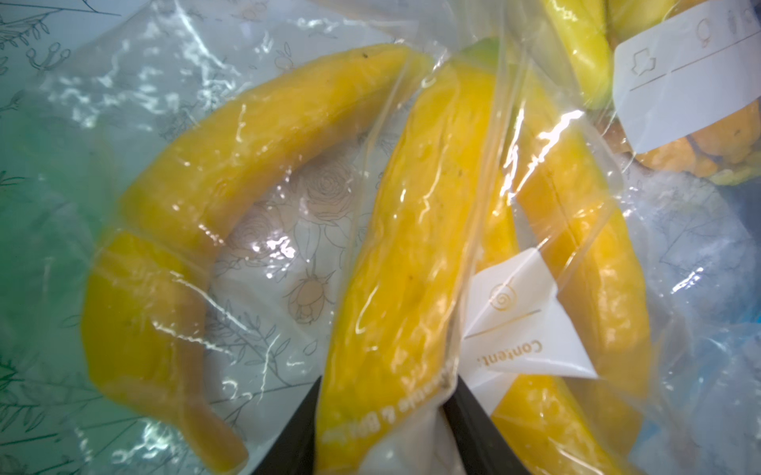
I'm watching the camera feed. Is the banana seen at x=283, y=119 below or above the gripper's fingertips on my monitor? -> In the image, the banana seen at x=283, y=119 is above the gripper's fingertips.
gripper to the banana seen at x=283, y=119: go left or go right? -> Left, no doubt.
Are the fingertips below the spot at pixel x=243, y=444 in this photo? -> No.
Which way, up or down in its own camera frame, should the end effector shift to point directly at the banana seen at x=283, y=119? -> That's a move up.
